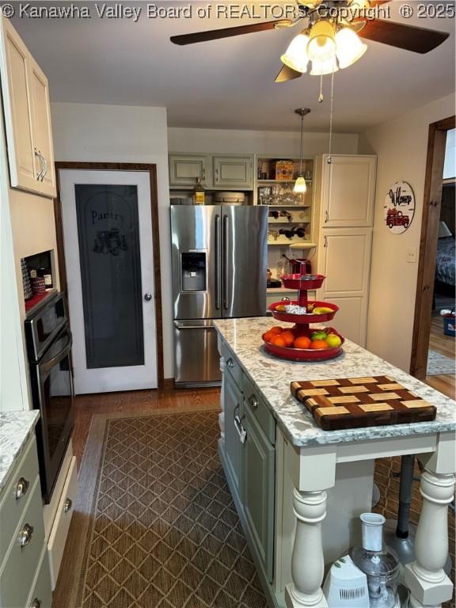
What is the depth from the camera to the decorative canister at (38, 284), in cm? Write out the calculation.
Opposite edges: (38, 276), (38, 294)
Actual span across the view ~ 8.5 cm
Span in the image = 294 - 276 = 18 px
Focal length ~ 410 px
Depth = focal length * actual span / span in the image = 410 * 8.5 / 18 = 193.6 cm
